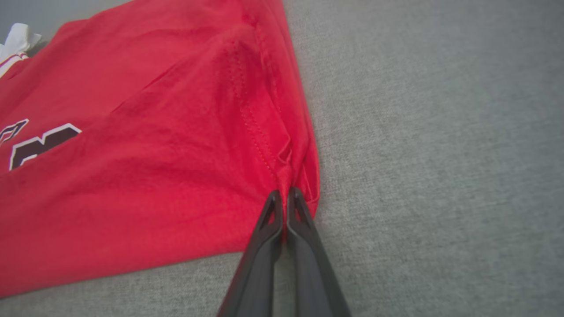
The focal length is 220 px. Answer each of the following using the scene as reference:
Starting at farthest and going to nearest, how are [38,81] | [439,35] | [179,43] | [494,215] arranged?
[38,81] → [179,43] → [439,35] → [494,215]

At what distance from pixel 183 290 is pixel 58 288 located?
8.3 centimetres

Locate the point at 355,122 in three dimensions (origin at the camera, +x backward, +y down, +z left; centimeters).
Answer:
(-10.2, -2.5, -3.4)

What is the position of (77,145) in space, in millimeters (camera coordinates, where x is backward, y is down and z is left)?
(-125, -18, 121)

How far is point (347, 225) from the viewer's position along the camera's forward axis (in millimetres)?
90

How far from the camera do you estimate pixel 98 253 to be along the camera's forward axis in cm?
11.1

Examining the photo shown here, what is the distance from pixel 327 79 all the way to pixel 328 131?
31 millimetres

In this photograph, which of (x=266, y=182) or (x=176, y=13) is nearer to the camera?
(x=266, y=182)

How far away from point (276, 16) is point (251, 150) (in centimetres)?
8.7

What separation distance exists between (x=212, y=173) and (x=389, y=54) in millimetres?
108

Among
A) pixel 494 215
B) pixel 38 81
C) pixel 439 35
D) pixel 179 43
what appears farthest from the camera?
pixel 38 81

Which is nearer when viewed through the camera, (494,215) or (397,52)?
(494,215)

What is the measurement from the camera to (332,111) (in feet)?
0.350

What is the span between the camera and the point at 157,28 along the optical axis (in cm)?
15.7

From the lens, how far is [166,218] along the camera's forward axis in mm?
108

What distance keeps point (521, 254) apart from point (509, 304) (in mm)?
18

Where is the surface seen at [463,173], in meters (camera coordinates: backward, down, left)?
(-0.085, -0.001, -0.072)

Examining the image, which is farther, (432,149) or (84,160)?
(84,160)

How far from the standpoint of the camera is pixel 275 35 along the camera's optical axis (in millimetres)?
120

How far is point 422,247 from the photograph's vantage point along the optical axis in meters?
0.081

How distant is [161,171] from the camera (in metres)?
0.112

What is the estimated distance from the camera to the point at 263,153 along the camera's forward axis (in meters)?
0.105

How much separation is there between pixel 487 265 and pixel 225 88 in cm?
12.9
